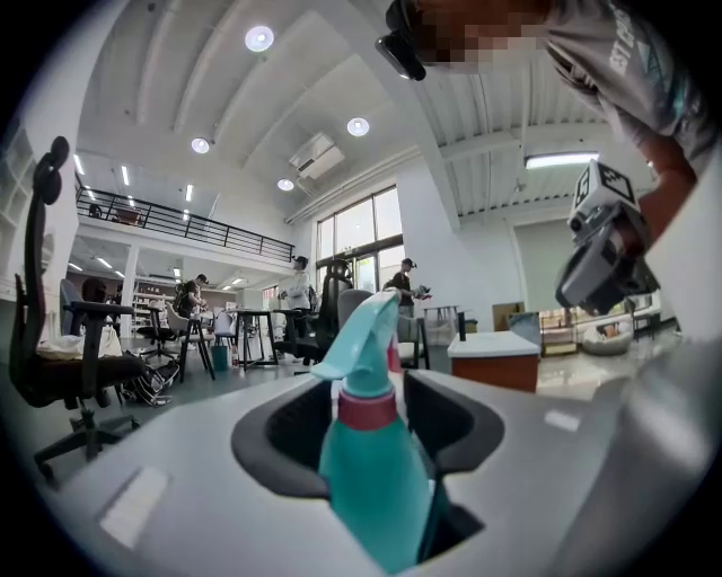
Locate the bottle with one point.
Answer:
(372, 475)

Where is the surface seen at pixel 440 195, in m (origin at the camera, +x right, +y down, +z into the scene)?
(1.113, -1.364, 2.185)

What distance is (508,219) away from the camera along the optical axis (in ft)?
8.66

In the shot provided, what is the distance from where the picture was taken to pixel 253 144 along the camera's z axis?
3.74 metres

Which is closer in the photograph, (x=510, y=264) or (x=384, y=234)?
(x=510, y=264)

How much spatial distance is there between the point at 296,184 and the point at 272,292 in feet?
15.00

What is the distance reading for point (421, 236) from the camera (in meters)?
3.63

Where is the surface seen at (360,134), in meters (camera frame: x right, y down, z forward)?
(-0.087, -3.569, 3.140)

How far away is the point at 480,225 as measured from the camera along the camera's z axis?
2.95 meters

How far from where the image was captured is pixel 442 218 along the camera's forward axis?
337.4cm

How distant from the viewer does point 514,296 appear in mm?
2549

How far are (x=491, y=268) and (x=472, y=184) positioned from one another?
1602 millimetres

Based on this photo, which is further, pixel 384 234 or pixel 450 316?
pixel 384 234

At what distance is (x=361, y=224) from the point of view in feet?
16.20

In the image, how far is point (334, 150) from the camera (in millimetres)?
3722

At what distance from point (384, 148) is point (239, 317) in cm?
533.5

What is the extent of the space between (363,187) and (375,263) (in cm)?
230.7

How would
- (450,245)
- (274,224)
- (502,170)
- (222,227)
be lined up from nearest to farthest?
(502,170), (450,245), (222,227), (274,224)
